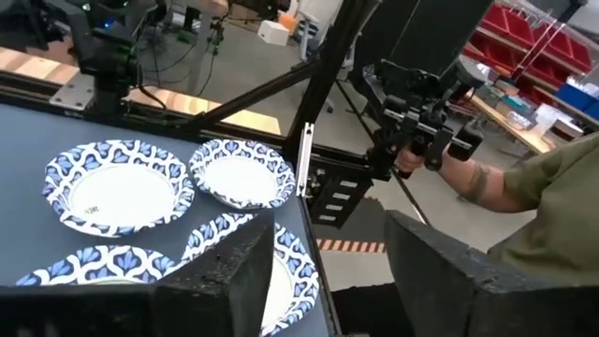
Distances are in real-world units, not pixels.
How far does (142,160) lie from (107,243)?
14.8cm

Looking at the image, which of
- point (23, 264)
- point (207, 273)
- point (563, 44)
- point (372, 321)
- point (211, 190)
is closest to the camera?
point (207, 273)

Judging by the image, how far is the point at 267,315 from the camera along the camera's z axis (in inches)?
15.35

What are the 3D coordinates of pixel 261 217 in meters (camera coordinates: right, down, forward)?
(-0.013, 0.015, 0.099)

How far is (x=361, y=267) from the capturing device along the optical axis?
5.662 feet

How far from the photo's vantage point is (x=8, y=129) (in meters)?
0.455

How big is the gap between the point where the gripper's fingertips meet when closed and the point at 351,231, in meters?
1.799

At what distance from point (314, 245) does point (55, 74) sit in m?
0.588

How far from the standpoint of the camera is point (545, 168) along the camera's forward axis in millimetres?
550

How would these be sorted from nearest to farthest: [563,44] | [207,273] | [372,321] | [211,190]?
[207,273] → [211,190] → [372,321] → [563,44]

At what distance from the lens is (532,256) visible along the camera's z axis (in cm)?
46.9

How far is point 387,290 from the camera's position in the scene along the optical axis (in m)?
0.669

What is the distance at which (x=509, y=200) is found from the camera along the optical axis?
61.1 centimetres

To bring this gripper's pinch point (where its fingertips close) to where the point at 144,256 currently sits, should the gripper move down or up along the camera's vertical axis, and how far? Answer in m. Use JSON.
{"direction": "down", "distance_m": 0.080}

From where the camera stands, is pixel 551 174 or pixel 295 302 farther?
pixel 551 174

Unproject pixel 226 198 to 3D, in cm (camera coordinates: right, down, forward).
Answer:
(-11.8, 4.3, 46.9)

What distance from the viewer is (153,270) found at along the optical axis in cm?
34.7

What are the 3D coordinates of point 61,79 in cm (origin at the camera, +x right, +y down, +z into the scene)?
(-45.7, -17.5, 56.8)

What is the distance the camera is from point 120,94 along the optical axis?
0.523m

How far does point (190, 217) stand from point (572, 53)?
13.676ft

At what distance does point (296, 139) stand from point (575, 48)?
3936mm

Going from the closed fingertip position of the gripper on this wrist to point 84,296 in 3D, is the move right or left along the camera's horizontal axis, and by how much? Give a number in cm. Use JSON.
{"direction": "left", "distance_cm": 3.5}

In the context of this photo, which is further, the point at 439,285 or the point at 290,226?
the point at 290,226

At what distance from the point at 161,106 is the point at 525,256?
714 mm

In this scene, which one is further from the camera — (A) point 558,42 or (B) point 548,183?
(A) point 558,42

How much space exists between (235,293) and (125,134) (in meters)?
0.581

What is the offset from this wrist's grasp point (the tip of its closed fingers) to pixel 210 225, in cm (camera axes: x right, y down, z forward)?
(-13.6, 5.5, 30.5)
